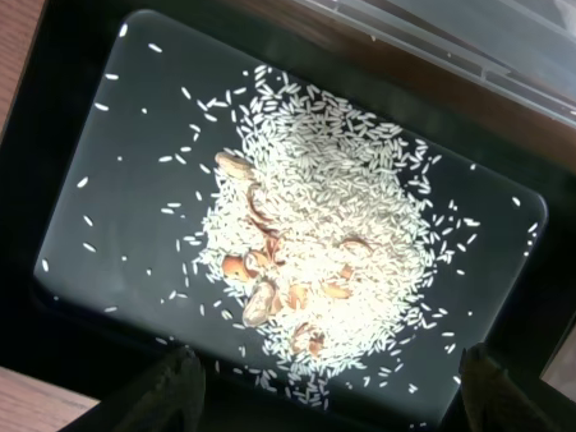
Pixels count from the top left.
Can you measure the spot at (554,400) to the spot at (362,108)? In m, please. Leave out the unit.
0.174
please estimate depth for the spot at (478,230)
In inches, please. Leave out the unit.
8.7
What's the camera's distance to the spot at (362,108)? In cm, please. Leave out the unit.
21.2
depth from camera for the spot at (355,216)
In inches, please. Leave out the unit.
8.6
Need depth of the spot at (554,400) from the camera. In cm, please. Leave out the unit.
6.1
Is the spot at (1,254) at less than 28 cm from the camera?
Yes.
